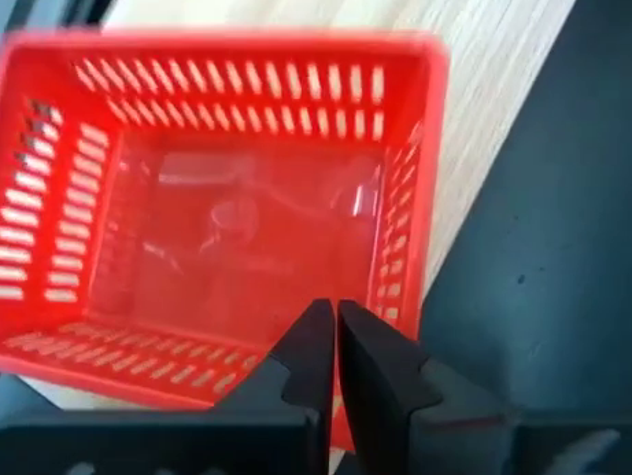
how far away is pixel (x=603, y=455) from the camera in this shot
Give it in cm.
about 3.7 centimeters

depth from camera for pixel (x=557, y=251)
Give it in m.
about 0.204 meters

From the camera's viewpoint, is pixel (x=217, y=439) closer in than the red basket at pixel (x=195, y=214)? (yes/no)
yes

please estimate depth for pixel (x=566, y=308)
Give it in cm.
about 20.0 centimeters

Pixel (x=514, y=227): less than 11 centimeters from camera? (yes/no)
no

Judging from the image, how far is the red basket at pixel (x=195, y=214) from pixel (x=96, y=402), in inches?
about 4.4 inches

